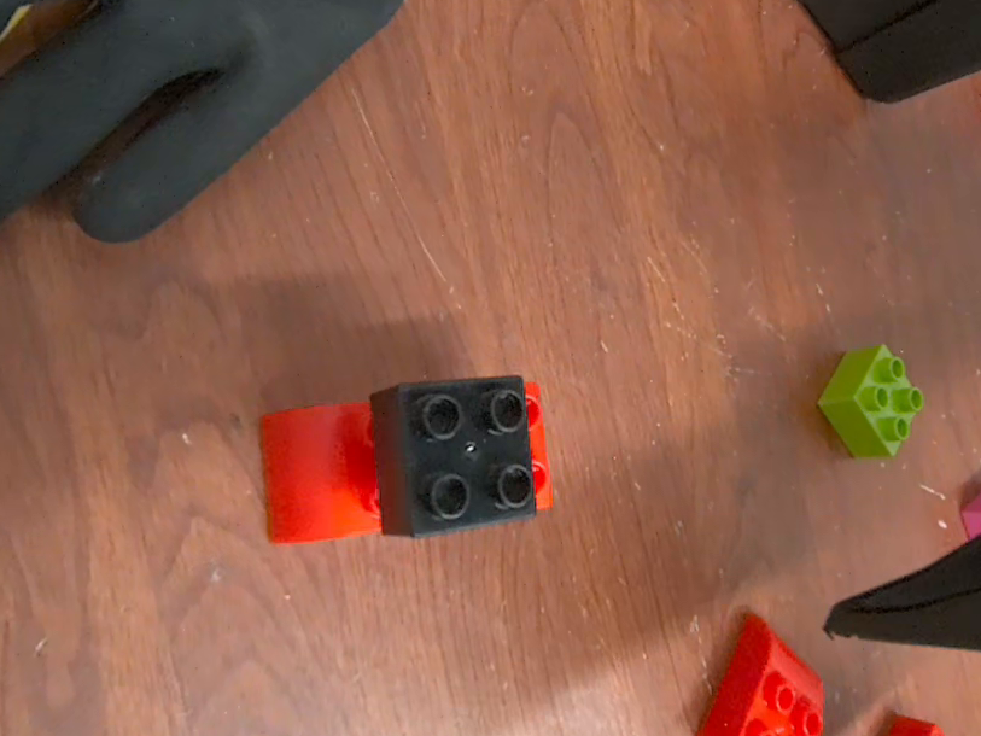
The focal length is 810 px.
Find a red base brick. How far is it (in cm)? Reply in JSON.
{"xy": [317, 474], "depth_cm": 20.4}
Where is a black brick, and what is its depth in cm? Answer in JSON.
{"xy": [455, 453], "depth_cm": 18.4}
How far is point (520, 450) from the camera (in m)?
0.192
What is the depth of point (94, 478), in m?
0.191
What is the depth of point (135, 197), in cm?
18.2
